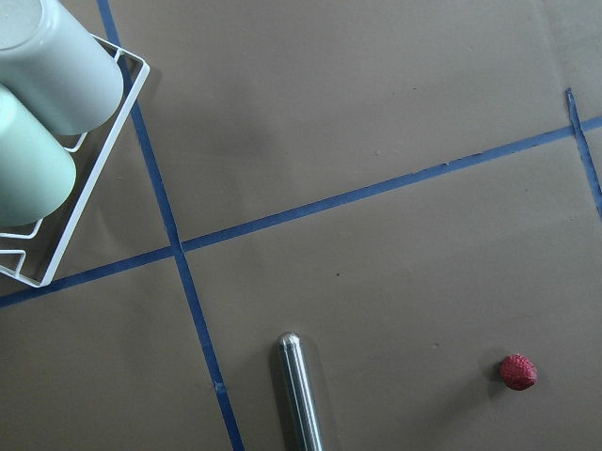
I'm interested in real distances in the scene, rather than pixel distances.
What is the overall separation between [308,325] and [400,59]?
0.267 m

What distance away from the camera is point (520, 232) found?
418 millimetres

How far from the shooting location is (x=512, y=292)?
41.6cm

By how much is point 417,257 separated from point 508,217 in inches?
3.79

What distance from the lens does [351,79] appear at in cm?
41.4

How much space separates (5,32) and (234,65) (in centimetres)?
20.1

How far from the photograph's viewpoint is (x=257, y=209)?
0.409 metres

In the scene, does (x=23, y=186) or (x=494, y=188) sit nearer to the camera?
(x=23, y=186)

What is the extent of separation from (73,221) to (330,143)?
0.246m

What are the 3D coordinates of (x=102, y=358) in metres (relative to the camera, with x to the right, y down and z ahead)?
(-0.183, 0.120, 0.401)

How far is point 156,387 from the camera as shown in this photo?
403mm

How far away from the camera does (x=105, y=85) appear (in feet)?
1.002

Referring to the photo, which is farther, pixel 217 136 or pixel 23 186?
pixel 217 136

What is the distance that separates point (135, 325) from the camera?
40.3 centimetres

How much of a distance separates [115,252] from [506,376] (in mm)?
376

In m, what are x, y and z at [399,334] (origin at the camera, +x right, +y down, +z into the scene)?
(0.092, 0.100, 0.412)

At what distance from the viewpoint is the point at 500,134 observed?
419 mm

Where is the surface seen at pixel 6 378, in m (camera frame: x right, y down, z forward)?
(-0.270, 0.137, 0.397)

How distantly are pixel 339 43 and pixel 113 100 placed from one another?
0.701ft

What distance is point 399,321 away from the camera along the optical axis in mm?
412
